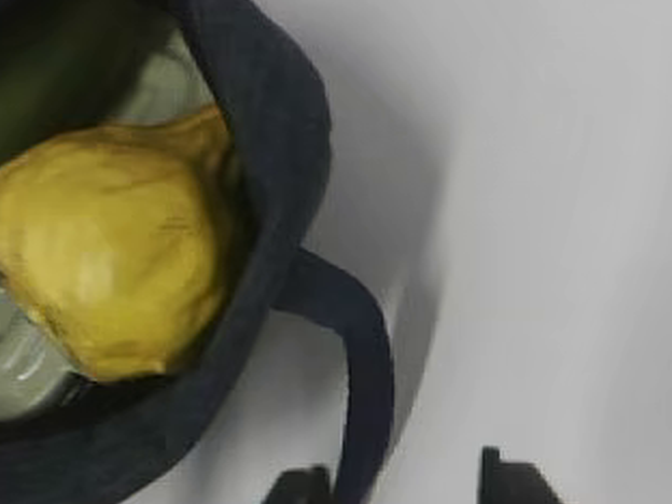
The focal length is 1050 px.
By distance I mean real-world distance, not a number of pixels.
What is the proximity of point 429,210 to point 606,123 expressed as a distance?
68 millimetres

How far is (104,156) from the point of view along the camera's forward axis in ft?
0.894

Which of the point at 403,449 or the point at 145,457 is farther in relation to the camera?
the point at 403,449

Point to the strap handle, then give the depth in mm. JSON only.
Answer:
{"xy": [362, 380], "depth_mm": 332}

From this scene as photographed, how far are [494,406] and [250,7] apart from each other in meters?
0.144

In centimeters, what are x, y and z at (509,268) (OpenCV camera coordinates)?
(5.9, 0.5, 35.4)

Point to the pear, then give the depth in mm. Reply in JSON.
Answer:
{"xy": [117, 248], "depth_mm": 260}

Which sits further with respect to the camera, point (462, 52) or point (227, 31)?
point (462, 52)

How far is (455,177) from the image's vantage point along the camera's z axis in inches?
14.75

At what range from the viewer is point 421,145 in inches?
15.16

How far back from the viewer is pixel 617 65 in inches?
14.48

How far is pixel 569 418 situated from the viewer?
326 millimetres

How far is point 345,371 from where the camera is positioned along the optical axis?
36.0cm

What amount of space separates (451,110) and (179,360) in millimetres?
158

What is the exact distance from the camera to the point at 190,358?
0.278 metres

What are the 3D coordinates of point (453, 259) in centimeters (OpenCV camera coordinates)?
(4.1, 0.3, 36.3)

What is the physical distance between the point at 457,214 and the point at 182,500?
13.8 cm

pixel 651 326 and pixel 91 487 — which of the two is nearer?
pixel 91 487

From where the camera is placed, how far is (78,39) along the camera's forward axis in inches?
12.52
